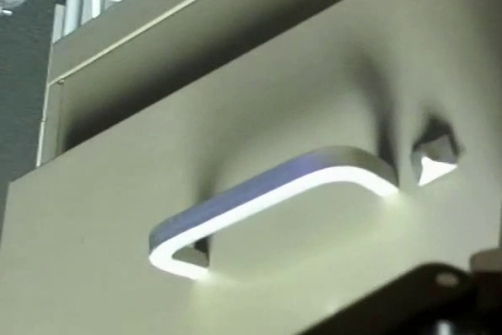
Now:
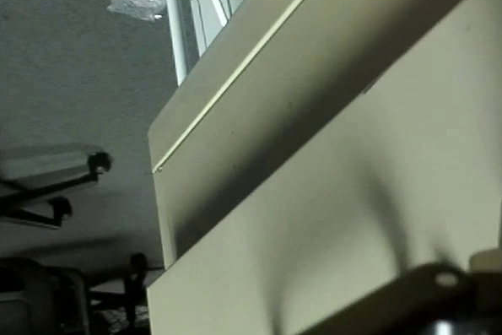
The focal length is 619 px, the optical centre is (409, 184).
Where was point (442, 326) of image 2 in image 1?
moved
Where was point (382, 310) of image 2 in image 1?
on the gripper
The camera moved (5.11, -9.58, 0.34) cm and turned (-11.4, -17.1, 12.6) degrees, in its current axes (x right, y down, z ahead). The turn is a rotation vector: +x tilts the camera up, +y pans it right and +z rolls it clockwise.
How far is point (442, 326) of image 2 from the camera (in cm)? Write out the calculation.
Match in image 1: it moved, so can't triangulate
Depth ≈ 11.5 cm
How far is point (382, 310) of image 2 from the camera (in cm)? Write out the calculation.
Match in image 1: it moves with the camera, so can't triangulate
Depth ≈ 11.0 cm
